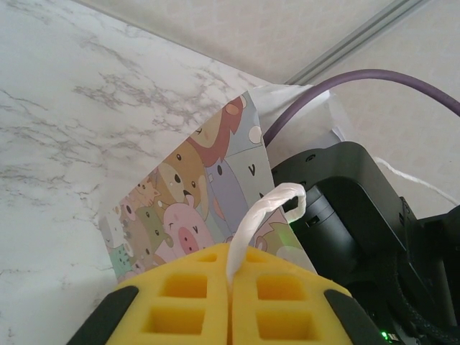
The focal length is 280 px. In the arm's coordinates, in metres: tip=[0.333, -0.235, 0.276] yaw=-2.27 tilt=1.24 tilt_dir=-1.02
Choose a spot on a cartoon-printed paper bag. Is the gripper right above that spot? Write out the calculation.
Cartoon-printed paper bag: pixel (188, 192)
Spot straight below the gripper: (42, 319)
Error right in the image ≈ 0.021 m
Error up in the image ≈ 0.062 m
Image right, in the arm's axes = (cos(yaw), sin(yaw)) = (cos(-2.27), sin(-2.27)) = (-0.644, -0.765)
Image up, in the arm's axes = (-sin(yaw), cos(yaw)) = (0.765, -0.644)
Move = error right × image right + error up × image up = 0.021 × (-0.644, -0.765) + 0.062 × (0.765, -0.644) = (0.034, -0.056) m
Goal = tip + move = (0.333, -0.235) + (0.034, -0.056) = (0.367, -0.291) m
Distance to move = √(0.034² + (-0.056)²) = 0.066 m
Lined up (within 0.02 m)? 0.066 ≥ 0.02, so no
